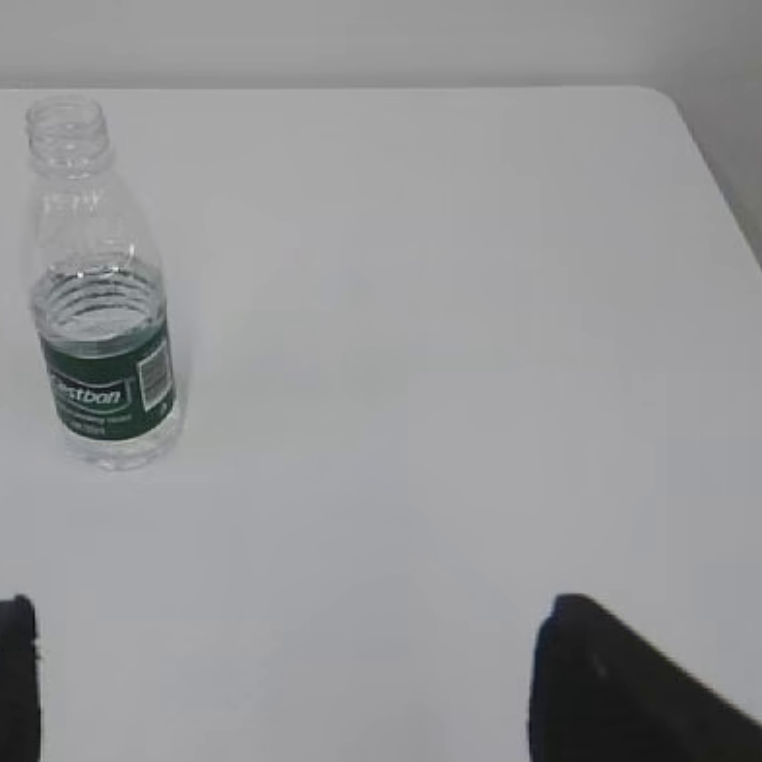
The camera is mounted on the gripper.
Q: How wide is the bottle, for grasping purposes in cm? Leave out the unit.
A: 5.6
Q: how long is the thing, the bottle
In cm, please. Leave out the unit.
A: 17.1
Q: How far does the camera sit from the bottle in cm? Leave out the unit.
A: 39.0
